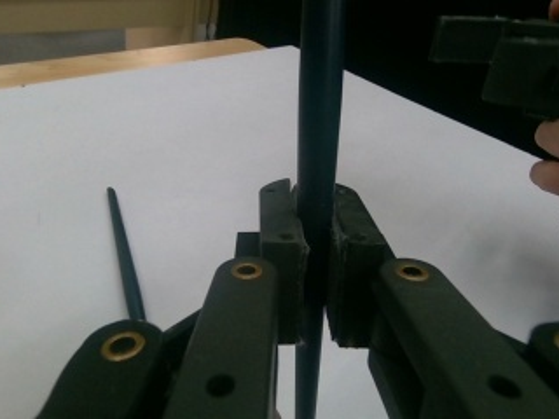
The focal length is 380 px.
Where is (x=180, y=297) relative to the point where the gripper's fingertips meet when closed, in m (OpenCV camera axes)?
(-0.060, 0.046, 0.091)

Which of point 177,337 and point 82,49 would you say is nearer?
point 177,337

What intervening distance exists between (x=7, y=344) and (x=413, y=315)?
181 millimetres

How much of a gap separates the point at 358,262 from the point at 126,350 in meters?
0.048

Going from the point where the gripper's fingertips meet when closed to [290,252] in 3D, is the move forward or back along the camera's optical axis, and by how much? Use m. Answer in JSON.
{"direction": "back", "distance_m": 0.032}

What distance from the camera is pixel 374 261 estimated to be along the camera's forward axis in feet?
0.265

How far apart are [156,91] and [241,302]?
367mm

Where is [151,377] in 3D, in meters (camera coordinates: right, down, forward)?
(-0.019, 0.024, 0.054)

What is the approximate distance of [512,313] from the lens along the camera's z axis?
0.817 ft

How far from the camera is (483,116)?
3.000ft

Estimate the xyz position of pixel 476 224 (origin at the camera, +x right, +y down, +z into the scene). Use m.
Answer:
(0.162, 0.012, 0.318)

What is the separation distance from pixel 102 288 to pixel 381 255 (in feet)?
0.547

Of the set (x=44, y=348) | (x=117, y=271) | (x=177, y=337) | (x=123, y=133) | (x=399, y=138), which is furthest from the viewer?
(x=399, y=138)

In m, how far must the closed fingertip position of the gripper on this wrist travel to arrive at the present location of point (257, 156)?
0.225

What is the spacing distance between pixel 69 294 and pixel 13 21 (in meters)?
1.523

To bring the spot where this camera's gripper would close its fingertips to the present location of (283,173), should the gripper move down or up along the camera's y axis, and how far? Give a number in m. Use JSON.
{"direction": "up", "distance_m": 0.032}

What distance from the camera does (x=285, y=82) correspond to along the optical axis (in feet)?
1.540

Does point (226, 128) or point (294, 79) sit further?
point (294, 79)

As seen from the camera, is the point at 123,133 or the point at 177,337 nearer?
the point at 177,337

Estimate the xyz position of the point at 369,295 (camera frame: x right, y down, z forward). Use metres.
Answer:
(0.019, 0.019, 0.083)

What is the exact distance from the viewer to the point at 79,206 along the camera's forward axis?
0.782 ft

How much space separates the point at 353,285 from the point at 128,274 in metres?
0.154

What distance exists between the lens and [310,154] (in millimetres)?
84

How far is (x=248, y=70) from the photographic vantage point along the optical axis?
18.73 inches

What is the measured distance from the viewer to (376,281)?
7.7cm

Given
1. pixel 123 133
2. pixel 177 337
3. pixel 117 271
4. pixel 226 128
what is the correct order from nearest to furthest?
pixel 177 337 → pixel 117 271 → pixel 123 133 → pixel 226 128

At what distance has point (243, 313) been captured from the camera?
0.063 m
